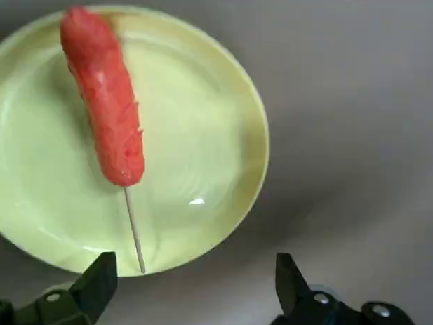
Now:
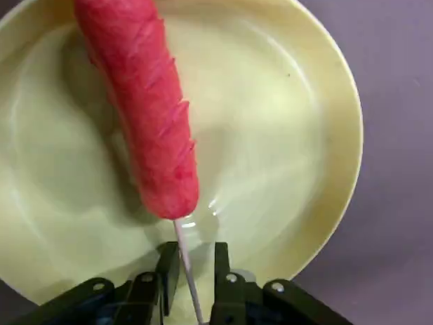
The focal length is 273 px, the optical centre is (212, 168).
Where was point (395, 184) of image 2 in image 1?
[319, 161]
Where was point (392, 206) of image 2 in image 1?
[319, 178]
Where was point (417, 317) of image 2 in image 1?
[353, 274]
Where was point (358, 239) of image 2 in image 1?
[294, 206]
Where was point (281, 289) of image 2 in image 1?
on the gripper
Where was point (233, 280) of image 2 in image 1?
on the gripper
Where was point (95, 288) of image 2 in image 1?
on the gripper
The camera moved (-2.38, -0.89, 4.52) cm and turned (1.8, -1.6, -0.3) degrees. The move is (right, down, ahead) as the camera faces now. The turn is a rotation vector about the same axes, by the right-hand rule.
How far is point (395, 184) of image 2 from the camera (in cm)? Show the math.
In image 1: (319, 161)
Lens distortion: small
With the camera's turn undone = (319, 161) rotated by (-1.8, 1.6, 0.3) degrees = (328, 170)
Disparity in x = 328 - 395 = -67 px
Pixels from centre = 328 - 212 = 116 px
Depth = (focal length * move right - pixels from centre * move ahead) / disparity = (273 * (-2.38) - 116 * 4.52) / (-67) = (-649.74 - 524.32) / (-67) = -1174.06 / (-67) = 17.5 cm
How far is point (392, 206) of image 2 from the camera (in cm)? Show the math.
In image 1: (319, 178)
Lens distortion: small
With the camera's turn undone = (319, 178) rotated by (-1.8, 1.6, 0.3) degrees = (328, 187)
Disparity in x = 328 - 392 = -64 px
Pixels from centre = 328 - 212 = 116 px
Depth = (focal length * move right - pixels from centre * move ahead) / disparity = (273 * (-2.38) - 116 * 4.52) / (-64) = (-649.74 - 524.32) / (-64) = -1174.06 / (-64) = 18.3 cm
